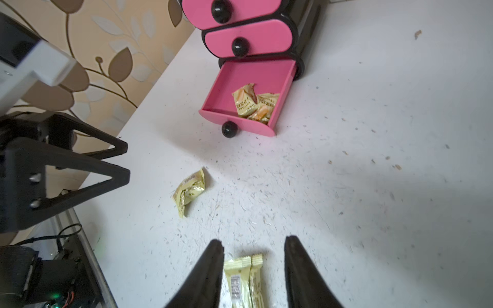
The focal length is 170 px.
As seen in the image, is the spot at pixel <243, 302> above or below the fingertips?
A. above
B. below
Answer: B
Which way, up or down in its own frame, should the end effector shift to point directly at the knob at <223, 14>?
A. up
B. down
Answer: A
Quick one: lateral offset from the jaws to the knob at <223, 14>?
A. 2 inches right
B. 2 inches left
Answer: B
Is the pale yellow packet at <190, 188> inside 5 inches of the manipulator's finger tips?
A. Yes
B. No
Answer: B
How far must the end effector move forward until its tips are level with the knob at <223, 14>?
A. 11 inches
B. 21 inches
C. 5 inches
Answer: A
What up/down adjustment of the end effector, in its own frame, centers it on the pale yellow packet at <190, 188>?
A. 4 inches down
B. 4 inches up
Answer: A
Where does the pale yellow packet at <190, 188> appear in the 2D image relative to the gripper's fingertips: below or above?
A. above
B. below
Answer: A
